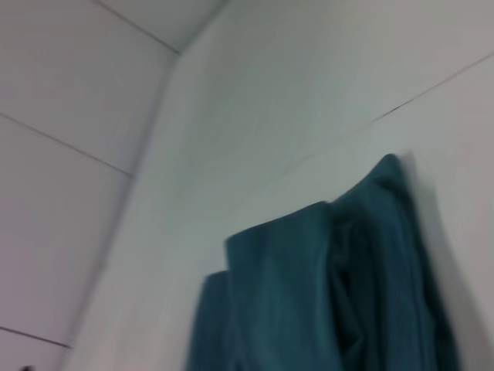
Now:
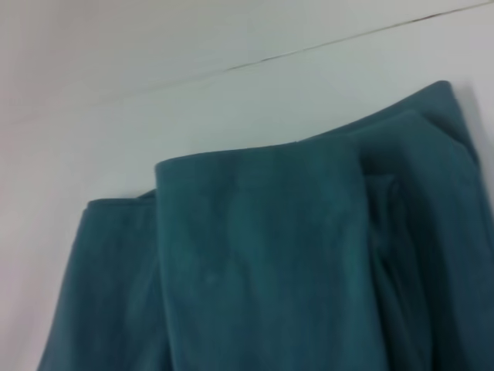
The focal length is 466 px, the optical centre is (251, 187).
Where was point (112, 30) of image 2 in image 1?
[208, 158]
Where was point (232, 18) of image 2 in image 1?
[275, 135]
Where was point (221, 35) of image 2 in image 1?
[269, 147]
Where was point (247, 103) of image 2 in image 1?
[286, 191]
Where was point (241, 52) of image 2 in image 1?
[280, 157]
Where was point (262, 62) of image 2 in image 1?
[292, 161]
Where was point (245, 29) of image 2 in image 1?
[282, 141]
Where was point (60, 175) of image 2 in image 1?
[186, 263]
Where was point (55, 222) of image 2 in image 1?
[186, 296]
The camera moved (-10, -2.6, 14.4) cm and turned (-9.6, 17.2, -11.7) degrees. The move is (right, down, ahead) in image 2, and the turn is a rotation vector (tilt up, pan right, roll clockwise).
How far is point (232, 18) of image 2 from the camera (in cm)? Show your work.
Same point in image 1: (275, 135)
Lens distortion: small
With the camera's turn undone = (275, 135) rotated by (9.6, -17.2, 11.7) degrees = (151, 43)
Shift in x = 151 - 232 = -81 px
Pixels from centre = 151 - 251 = -100 px
Depth = (focal length * move right - pixels from centre * move ahead) / shift = (466 * (-10) - (-100) * 14.4) / (-81) = (-4660 - (-1440)) / (-81) = -3220 / (-81) = 39.8 cm
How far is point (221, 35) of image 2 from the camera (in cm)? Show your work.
Same point in image 1: (269, 147)
Lens distortion: small
With the camera's turn undone = (269, 147) rotated by (9.6, -17.2, 11.7) degrees = (142, 54)
Shift in x = 142 - 221 = -79 px
Pixels from centre = 142 - 251 = -109 px
Depth = (focal length * move right - pixels from centre * move ahead) / shift = (466 * (-10) - (-109) * 14.4) / (-79) = (-4660 - (-1569.6)) / (-79) = -3090.4 / (-79) = 39.1 cm
